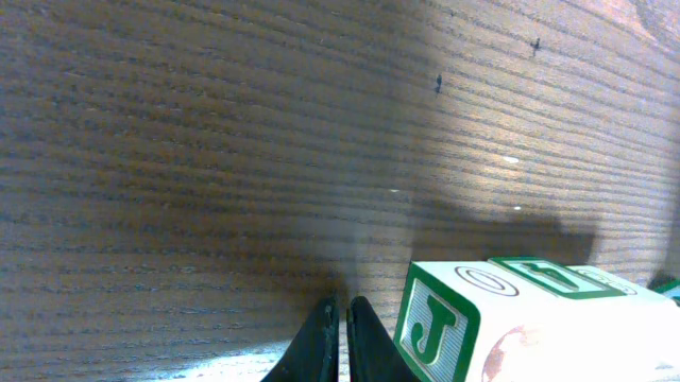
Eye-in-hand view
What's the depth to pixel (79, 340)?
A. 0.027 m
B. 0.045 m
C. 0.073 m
C

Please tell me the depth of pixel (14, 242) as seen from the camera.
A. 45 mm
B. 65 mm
B

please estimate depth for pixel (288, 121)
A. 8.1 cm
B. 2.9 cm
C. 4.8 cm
A

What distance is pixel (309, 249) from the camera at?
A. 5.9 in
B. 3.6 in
B

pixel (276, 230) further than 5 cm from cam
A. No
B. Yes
B

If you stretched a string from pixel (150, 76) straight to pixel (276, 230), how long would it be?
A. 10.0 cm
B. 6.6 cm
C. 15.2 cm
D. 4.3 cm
D

